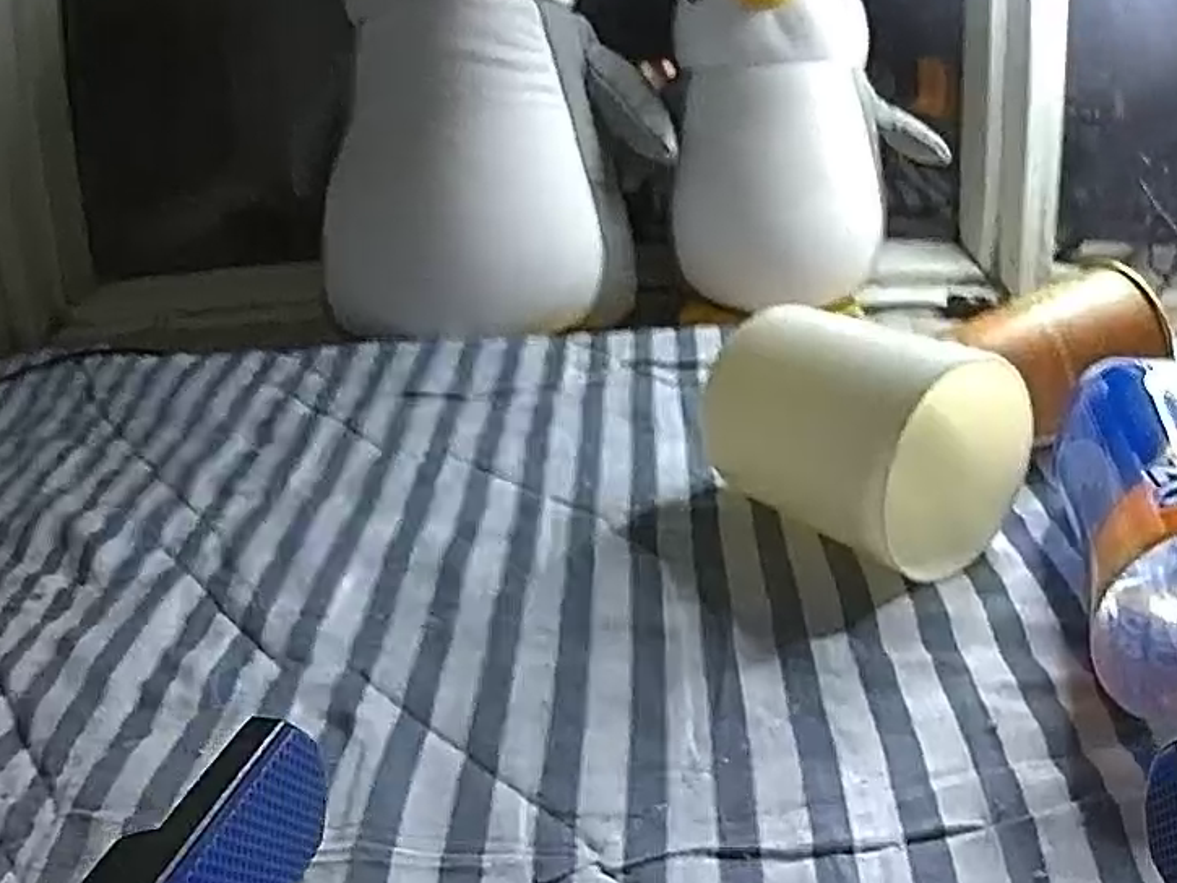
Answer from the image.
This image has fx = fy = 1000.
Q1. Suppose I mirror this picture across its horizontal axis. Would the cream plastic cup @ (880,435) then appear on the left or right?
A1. right

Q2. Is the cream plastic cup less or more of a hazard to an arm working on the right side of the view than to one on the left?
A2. more

